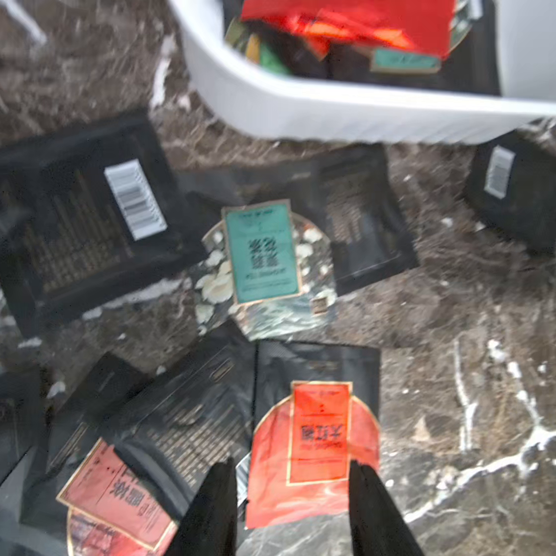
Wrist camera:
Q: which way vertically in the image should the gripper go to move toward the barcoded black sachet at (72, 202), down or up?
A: Up
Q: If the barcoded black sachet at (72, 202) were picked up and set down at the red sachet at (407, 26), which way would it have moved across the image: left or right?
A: Right
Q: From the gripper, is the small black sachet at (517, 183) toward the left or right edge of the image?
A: Right
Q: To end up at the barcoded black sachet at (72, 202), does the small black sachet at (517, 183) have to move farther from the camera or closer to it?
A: Closer
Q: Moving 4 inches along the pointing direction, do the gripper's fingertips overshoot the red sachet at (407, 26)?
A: No
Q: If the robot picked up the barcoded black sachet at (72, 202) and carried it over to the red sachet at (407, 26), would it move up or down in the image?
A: Up
